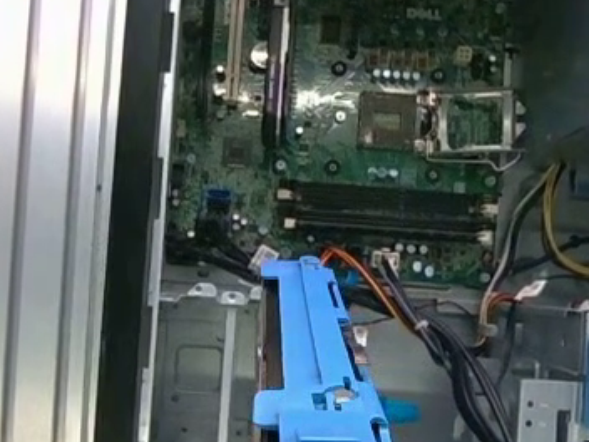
Q: I need the actual distance from the spot at (x=258, y=2) to the spot at (x=379, y=380), not the on-screen one. (Unit: millimetres) Digits only.
A: 296
Q: camera to the spot at (x=379, y=380) distance pls
(Unit: millimetres) Digits only.
A: 500
Q: What depth would a depth sensor at the camera report for the spot at (x=455, y=67)? (Unit: millimetres) Digits only.
A: 506
Q: Can you tell how far the spot at (x=330, y=196) is from the camera? (Unit: millimetres) Digits only.
A: 487
Q: what is distance of the spot at (x=258, y=2) to the camera
(Unit: millimetres) Digits only.
A: 497
Q: Which has the lower depth value, the spot at (x=400, y=417) or the spot at (x=527, y=47)?
A: spot at (x=400, y=417)
Q: I'd like the distance from the camera to the spot at (x=204, y=246). (Unit: millimetres) Digits only.
A: 444
